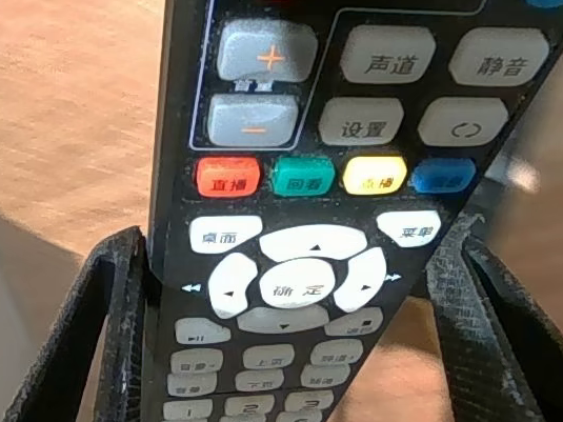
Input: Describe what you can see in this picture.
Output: A black remote control with grey, white and coloured buttons marked in Chinese lies between your two dark gripper fingers, above a brown surface.
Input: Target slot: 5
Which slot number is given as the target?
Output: Slot 5
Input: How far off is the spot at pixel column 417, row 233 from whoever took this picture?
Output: approximately 106 mm
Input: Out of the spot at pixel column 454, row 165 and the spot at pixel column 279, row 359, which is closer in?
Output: the spot at pixel column 454, row 165
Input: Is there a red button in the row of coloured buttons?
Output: Yes, there is a red button at the left end of that row.
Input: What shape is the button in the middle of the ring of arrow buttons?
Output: It is a rounded oval.
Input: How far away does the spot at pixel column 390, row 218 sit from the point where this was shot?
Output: approximately 102 mm
